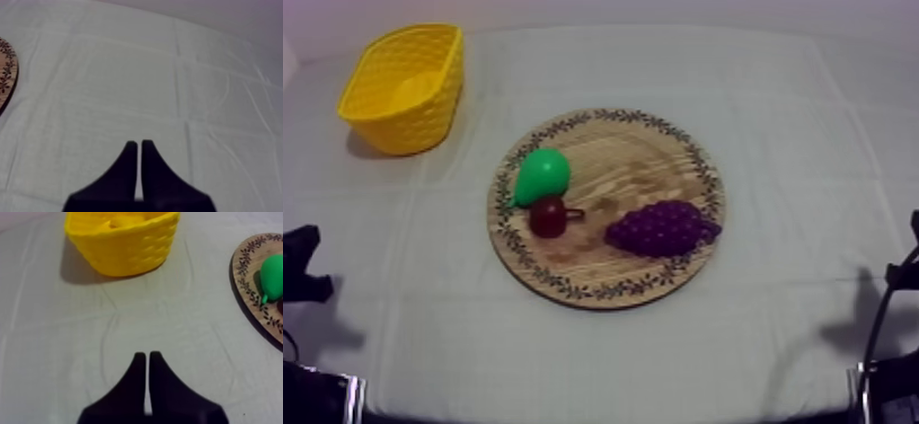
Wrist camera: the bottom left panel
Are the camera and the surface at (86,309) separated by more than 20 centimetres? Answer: Yes
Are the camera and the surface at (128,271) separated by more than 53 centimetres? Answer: No
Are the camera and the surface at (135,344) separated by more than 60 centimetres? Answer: No
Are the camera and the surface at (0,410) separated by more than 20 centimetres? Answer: Yes
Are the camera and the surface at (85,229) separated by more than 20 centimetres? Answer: Yes
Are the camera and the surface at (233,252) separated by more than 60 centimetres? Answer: No
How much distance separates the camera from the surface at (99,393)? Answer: Around 27.2 centimetres
